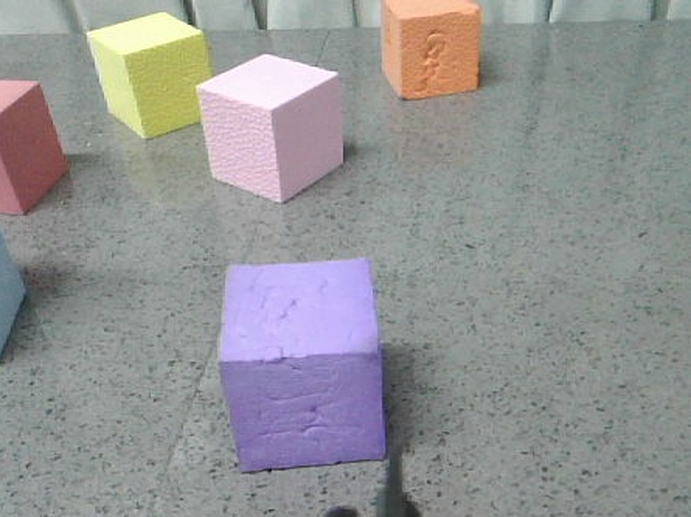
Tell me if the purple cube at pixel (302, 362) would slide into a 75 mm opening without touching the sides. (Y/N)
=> Y
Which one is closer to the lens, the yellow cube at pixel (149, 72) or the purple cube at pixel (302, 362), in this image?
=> the purple cube
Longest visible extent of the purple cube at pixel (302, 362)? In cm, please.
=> 8.1 cm
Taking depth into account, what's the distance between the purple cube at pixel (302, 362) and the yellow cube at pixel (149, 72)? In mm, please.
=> 336 mm
